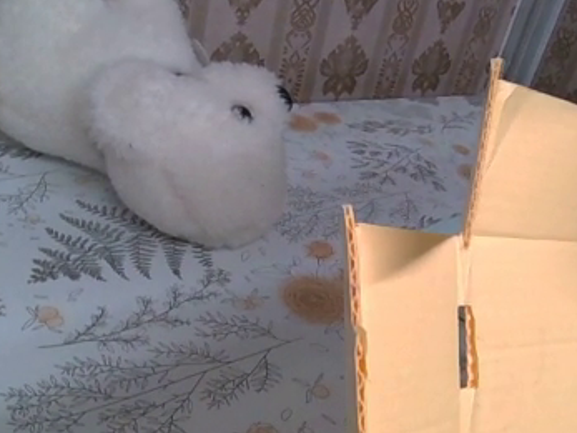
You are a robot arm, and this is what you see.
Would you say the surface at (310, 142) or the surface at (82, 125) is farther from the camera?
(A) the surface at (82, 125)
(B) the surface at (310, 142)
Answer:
B
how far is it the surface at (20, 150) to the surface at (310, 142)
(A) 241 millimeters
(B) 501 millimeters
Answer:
A
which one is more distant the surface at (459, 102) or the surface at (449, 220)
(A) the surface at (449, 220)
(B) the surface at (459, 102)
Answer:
B
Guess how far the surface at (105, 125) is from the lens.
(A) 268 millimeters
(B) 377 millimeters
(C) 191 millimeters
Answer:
B
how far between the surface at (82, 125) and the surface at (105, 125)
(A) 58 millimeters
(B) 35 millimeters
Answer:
A
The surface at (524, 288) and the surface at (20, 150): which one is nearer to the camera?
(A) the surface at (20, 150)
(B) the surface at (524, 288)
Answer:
B
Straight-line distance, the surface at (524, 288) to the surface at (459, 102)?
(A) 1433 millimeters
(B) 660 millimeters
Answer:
B
